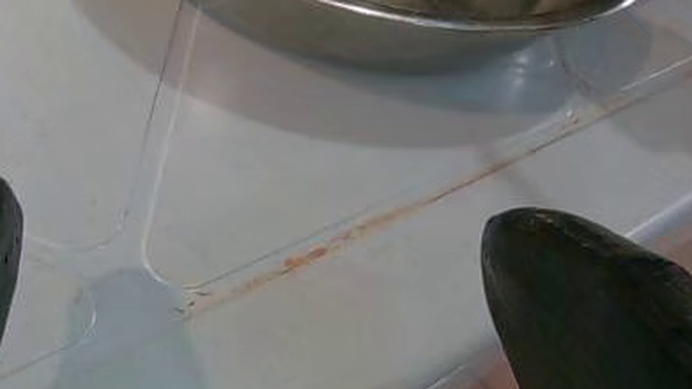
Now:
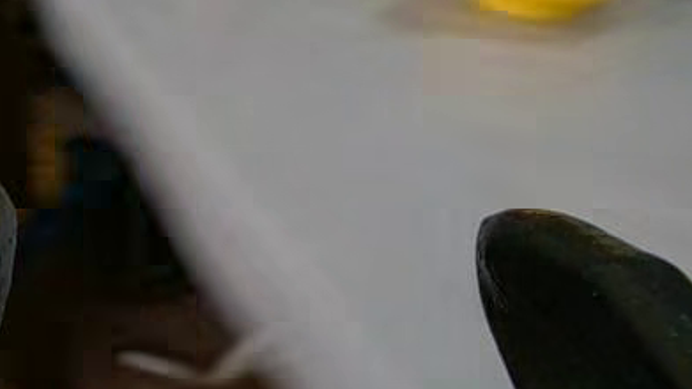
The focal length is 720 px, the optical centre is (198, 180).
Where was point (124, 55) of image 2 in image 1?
out of view
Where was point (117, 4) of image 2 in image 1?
out of view
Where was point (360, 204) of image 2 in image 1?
out of view
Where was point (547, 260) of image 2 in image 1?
on the gripper
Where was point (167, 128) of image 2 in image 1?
out of view
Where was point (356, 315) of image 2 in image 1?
out of view
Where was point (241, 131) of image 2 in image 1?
out of view
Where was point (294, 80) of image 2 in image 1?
out of view
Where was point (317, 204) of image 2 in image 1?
out of view
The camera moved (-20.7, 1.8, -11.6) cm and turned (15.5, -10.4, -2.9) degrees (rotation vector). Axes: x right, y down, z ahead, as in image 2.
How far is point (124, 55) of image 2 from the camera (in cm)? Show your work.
Same point in image 1: out of view, so can't triangulate
Depth by eye ≈ 38.9 cm
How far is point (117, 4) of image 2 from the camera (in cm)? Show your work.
Same point in image 1: out of view, so can't triangulate
Depth by eye ≈ 44.9 cm
